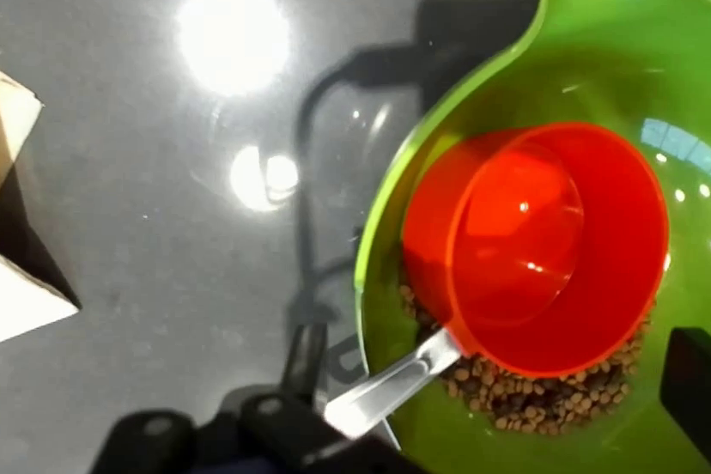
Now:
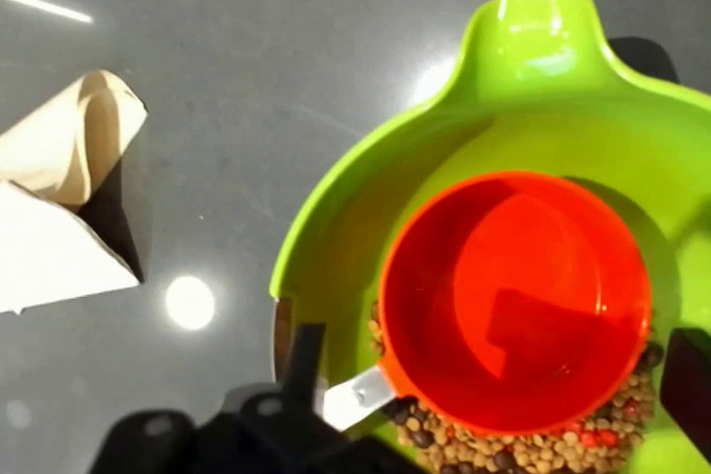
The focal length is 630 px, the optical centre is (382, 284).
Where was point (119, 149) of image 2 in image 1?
[10, 154]
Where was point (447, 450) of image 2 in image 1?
[496, 388]
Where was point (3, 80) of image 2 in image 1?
out of view
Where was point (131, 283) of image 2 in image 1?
[67, 313]
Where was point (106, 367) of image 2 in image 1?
[50, 417]
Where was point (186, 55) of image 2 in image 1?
[83, 23]
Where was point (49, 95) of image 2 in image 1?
out of view
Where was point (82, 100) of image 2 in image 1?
out of view
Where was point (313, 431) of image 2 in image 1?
on the gripper
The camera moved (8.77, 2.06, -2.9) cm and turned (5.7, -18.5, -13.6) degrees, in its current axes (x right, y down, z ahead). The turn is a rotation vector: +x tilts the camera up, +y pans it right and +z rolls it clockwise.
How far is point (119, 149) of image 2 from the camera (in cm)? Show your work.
Match in image 1: (10, 154)
Lens distortion: small
Without the rotation = (10, 154) rotated by (-5.7, 18.5, 13.6) degrees = (277, 179)
Disparity in x = 277 - 119 = 158 px
Pixels from centre = 277 - 382 = -105 px
Depth = (focal length × move right - pixels from centre × move ahead) / disparity = (630 × 8.77 - (-105) × (-2.9)) / 158 = (5525.1 - 304.5) / 158 = 5220.6 / 158 = 33.0 cm
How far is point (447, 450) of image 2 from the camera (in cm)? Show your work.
Match in image 1: (496, 388)
Lens distortion: small
Without the rotation = (496, 388) rotated by (-5.7, 18.5, 13.6) degrees = (690, 524)
Disparity in x = 690 - 447 = 243 px
Pixels from centre = 690 - 382 = 308 px
Depth = (focal length × move right - pixels from centre × move ahead) / disparity = (630 × 8.77 - 308 × (-2.9)) / 243 = (5525.1 - (-893.2)) / 243 = 6418.3 / 243 = 26.4 cm
